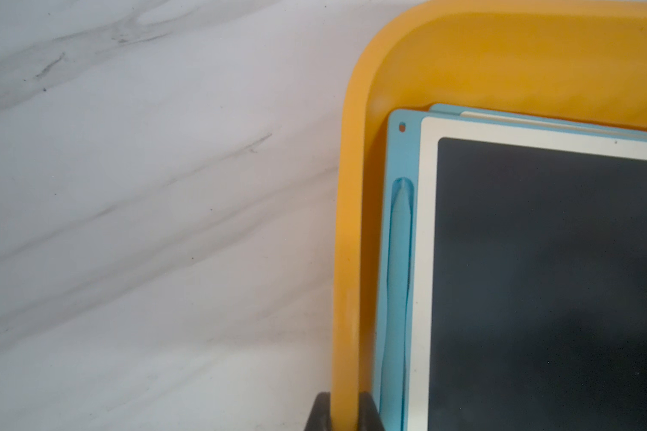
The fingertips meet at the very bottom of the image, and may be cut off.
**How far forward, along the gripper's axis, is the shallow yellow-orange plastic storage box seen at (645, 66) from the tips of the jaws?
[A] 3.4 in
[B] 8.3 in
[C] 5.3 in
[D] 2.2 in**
[A] 3.4 in

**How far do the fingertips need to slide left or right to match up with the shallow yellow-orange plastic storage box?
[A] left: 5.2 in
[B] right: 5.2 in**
[B] right: 5.2 in

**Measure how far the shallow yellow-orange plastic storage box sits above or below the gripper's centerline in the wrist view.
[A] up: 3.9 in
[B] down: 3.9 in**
[A] up: 3.9 in

